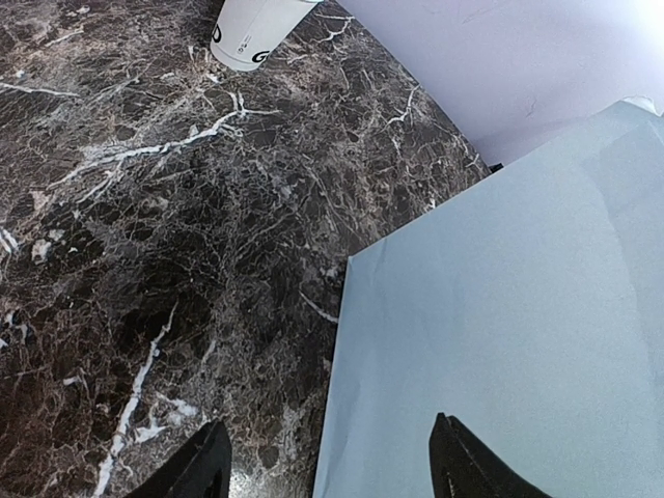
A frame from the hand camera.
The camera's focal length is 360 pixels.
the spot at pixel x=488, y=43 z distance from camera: 20.7in
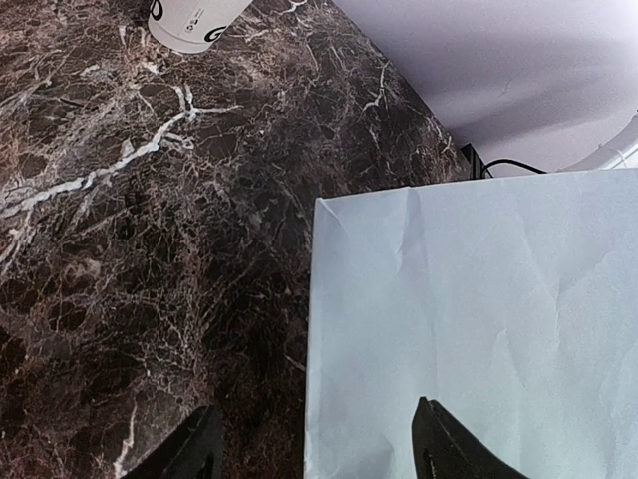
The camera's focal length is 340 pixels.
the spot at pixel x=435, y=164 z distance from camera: 17.8in
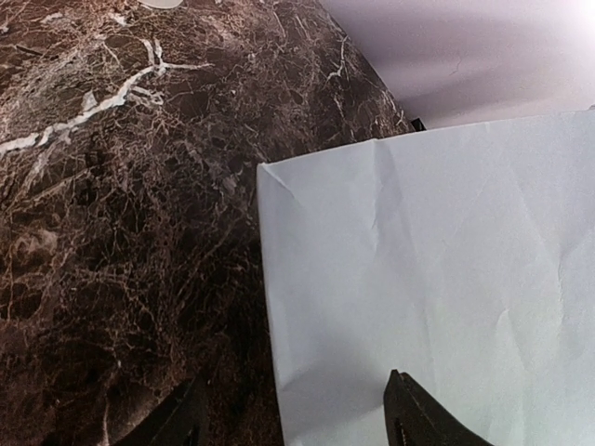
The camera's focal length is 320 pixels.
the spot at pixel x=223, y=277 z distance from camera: 6.6in
